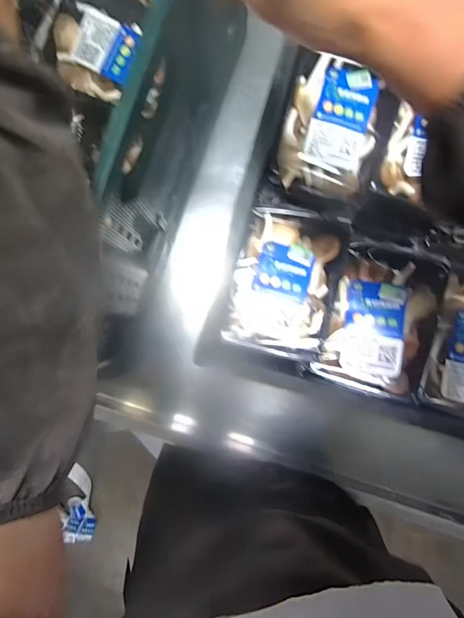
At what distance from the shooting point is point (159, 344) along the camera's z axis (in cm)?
80.3

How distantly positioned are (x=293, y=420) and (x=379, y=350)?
1.688 ft

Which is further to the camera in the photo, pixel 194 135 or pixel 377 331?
pixel 194 135

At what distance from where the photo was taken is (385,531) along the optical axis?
66.4 centimetres

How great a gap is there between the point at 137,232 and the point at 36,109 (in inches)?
8.85

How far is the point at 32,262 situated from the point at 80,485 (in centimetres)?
144.9

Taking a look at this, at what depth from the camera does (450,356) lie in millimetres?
376

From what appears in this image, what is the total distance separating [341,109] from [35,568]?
1.463 ft

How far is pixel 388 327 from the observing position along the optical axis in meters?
0.366

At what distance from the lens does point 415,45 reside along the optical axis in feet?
0.522

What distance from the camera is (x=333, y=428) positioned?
2.605 feet

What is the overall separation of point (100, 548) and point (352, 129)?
1602 millimetres

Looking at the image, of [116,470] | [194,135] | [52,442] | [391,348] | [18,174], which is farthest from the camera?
[116,470]

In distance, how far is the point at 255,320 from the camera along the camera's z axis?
0.366m

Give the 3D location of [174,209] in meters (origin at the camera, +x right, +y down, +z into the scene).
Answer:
(-0.085, -0.147, 0.505)

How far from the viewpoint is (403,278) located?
1.244 feet

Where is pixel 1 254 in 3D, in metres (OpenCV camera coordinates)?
(-0.111, -0.026, 0.165)

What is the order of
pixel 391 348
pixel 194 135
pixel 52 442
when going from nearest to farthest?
1. pixel 52 442
2. pixel 391 348
3. pixel 194 135

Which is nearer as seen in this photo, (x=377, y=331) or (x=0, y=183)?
(x=0, y=183)

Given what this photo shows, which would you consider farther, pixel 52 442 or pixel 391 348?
pixel 391 348

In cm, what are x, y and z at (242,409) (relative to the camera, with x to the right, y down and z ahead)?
(2.6, 25.2, 85.4)

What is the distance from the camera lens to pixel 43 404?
0.157 metres

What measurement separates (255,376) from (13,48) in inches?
30.38
